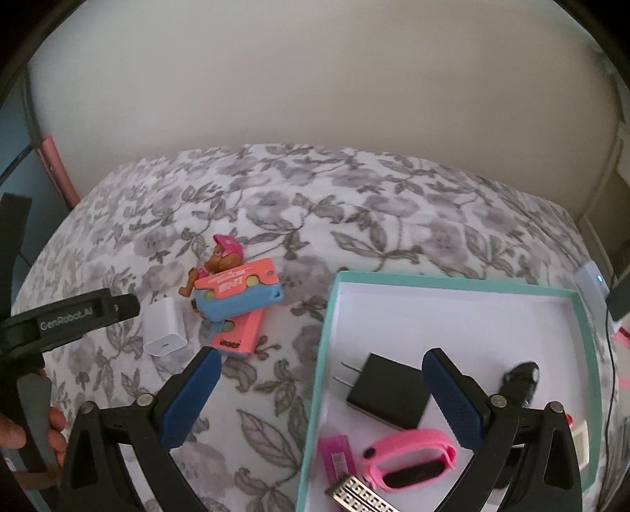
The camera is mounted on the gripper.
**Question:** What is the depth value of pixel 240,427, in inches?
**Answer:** 6.0 inches.

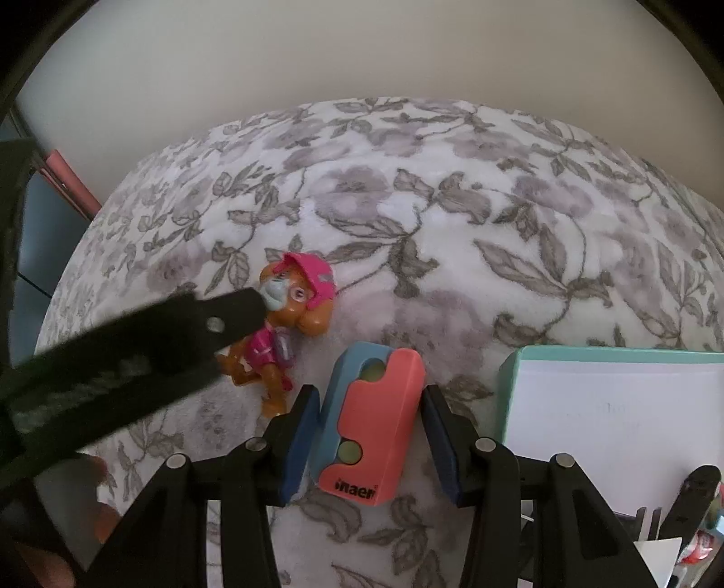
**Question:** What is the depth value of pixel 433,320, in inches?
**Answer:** 5.5 inches.

